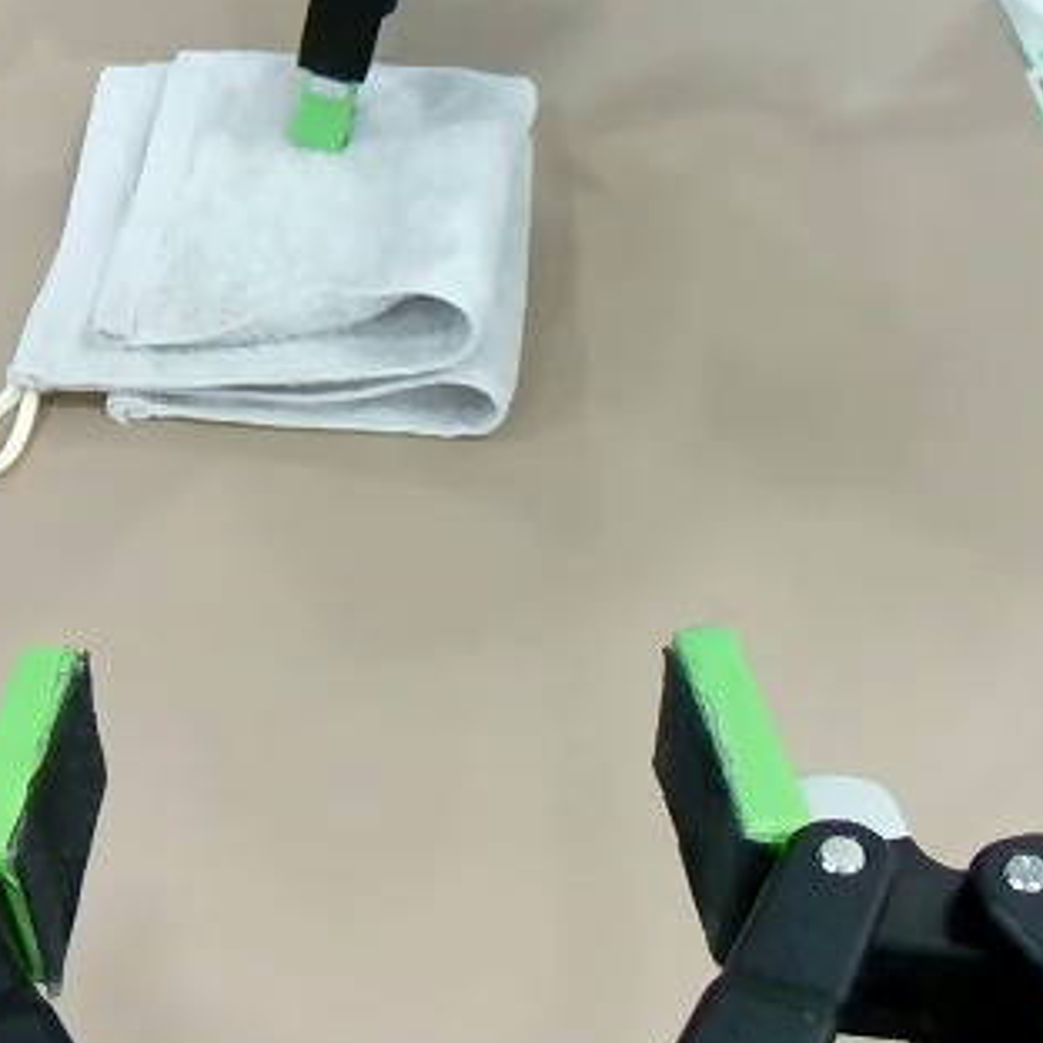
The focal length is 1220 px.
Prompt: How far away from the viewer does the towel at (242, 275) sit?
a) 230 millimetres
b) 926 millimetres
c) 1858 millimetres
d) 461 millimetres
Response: d)

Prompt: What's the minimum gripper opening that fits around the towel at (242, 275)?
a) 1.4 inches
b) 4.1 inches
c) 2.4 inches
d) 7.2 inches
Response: d)

